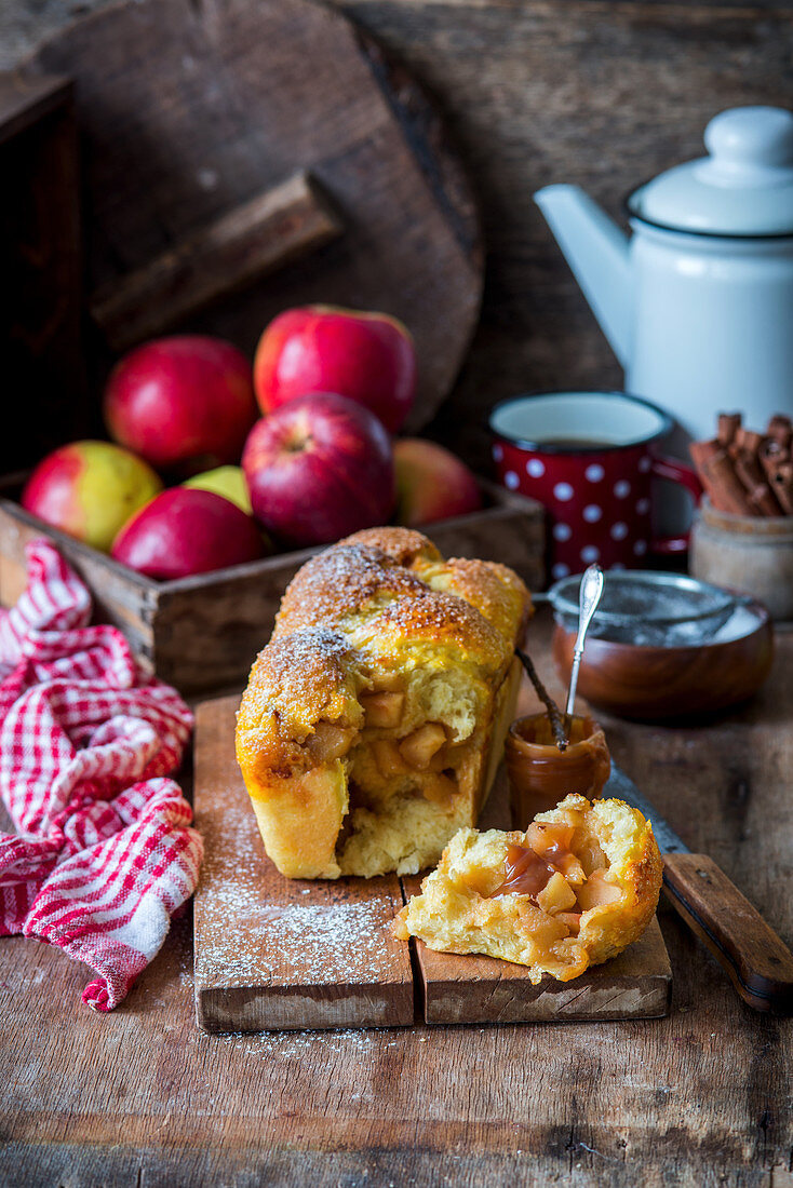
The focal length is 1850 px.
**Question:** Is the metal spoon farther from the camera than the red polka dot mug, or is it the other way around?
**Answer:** The red polka dot mug.

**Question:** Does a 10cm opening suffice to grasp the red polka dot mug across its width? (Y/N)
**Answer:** Y.

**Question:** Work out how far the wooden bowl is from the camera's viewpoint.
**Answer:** 89.2cm.

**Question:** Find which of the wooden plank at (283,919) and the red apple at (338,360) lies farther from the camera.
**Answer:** The red apple.

